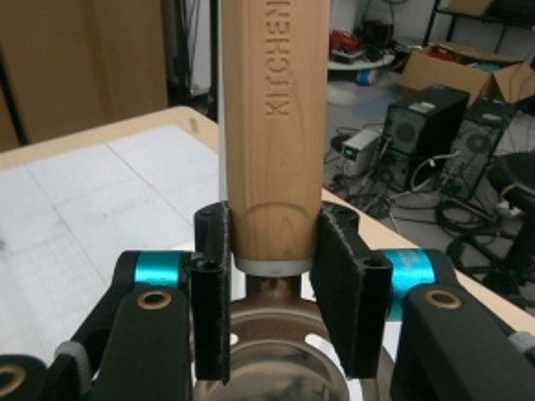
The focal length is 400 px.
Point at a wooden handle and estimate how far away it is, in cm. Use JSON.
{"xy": [276, 30], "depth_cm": 8.8}
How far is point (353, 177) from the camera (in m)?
1.807
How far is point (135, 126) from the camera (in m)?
0.764
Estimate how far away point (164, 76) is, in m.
2.189
